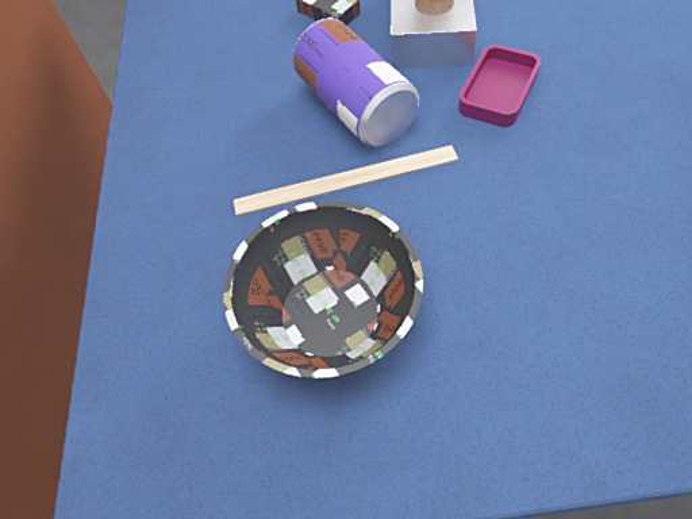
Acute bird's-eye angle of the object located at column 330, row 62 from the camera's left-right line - 56°
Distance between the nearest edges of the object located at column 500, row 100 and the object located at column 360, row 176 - 0.04 m
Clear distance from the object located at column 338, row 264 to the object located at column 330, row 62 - 0.09 m
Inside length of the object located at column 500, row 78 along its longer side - 0.08 m
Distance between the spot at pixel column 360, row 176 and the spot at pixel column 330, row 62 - 0.11 m
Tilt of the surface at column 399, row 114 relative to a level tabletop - 90°
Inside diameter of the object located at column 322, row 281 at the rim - 0.13 m
